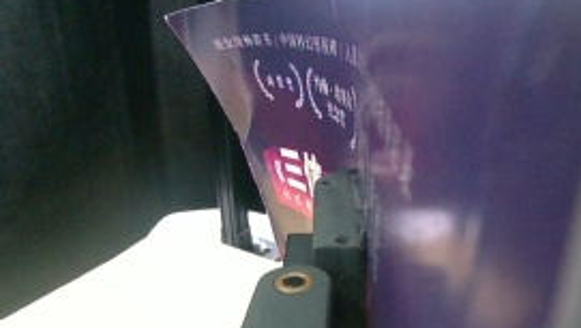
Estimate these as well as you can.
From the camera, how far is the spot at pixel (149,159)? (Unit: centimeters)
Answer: roughly 154.3 cm
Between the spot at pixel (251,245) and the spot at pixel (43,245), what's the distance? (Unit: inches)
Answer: roughly 27.9 in
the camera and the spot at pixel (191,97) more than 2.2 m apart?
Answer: no
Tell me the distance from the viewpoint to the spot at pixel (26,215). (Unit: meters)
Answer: roughly 1.255 m
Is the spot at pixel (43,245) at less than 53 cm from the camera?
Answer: no
